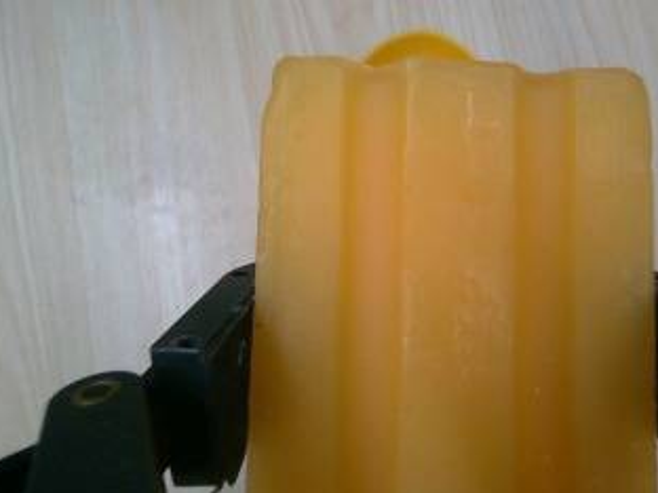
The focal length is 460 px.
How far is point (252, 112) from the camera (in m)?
0.22
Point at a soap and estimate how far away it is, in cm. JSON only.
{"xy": [452, 388], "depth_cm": 7.1}
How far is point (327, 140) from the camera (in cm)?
7.6
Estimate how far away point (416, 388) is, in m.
0.07
